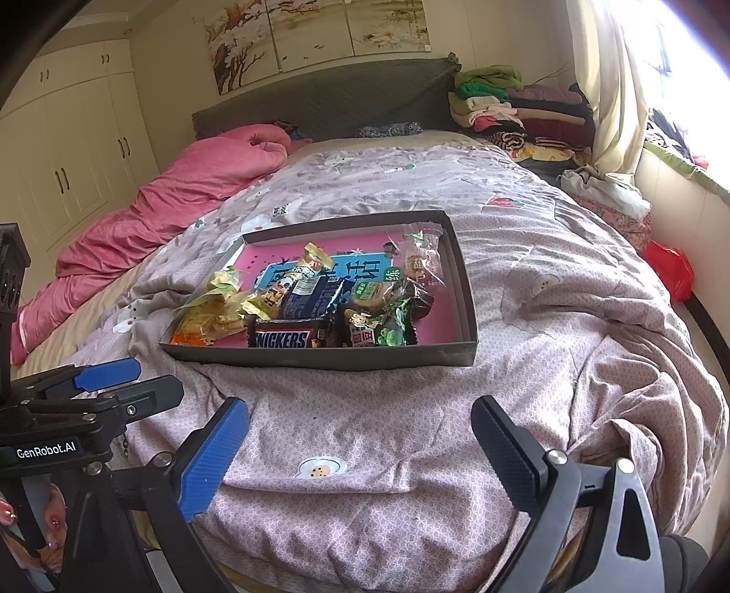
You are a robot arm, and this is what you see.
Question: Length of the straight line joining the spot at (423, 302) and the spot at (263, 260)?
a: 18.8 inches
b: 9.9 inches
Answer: b

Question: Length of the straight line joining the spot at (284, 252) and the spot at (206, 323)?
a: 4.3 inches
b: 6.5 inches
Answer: b

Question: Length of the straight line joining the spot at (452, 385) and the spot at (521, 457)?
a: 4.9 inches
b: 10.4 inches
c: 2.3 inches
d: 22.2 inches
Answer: a

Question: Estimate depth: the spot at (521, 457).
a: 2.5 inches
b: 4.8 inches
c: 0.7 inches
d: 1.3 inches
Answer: a

